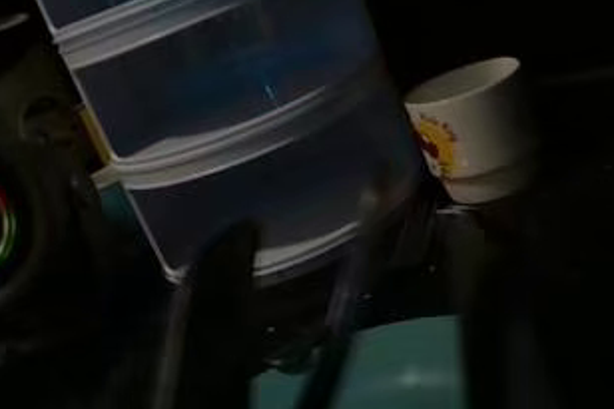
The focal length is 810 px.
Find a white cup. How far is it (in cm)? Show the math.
Pixel: (473, 118)
Edges: (422, 151), (530, 115)
Apparent span = √((530 - 422)² + (151 - 115)²) = 114 px
Physical span ≈ 7.8 cm
Distance from the camera = focal length · physical span / apparent span = 810 · 7.8 / 114 = 55.4 cm
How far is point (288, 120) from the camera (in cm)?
55.2
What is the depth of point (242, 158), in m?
0.553
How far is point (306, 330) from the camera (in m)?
0.494
